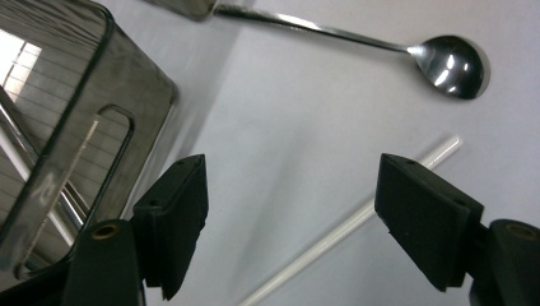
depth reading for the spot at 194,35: 0.191 metres.
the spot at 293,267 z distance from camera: 0.167 metres.
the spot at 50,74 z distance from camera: 0.192 metres.
